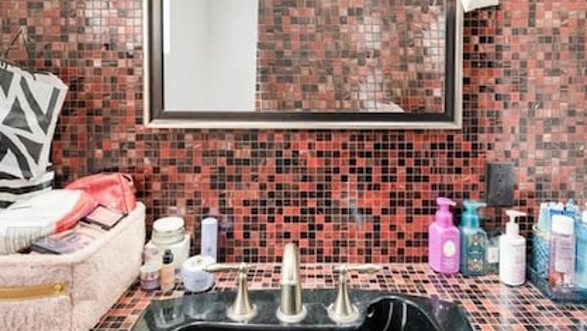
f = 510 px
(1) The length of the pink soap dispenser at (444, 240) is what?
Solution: 165 millimeters
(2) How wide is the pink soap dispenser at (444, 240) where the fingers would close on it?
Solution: 64 millimeters
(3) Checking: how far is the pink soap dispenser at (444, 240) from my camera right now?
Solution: 1102 millimeters
